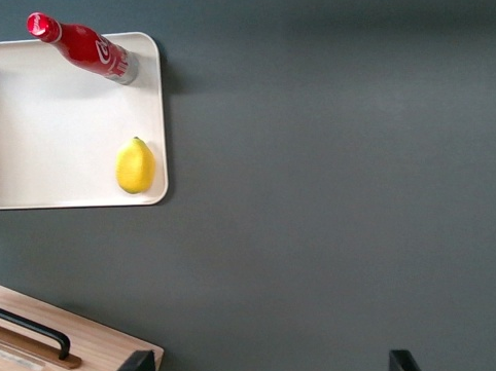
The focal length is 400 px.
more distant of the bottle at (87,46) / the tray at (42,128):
the tray
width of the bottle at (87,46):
51 millimeters
